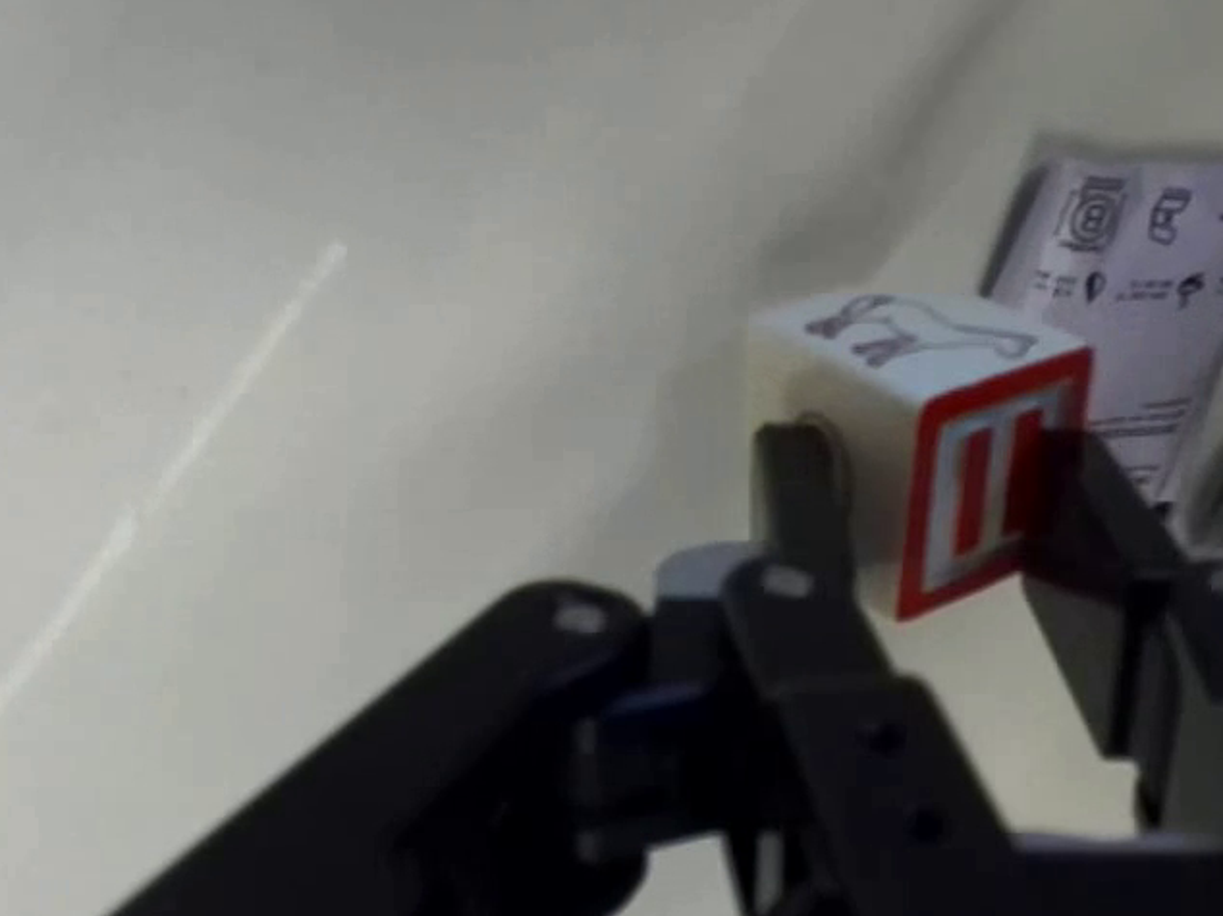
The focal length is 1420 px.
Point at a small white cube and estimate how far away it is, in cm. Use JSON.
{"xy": [934, 377], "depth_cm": 15.9}
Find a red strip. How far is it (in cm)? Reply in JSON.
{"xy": [977, 444], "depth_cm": 16.1}
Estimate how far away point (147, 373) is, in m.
0.171
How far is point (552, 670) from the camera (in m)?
0.111
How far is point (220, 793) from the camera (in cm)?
21.2
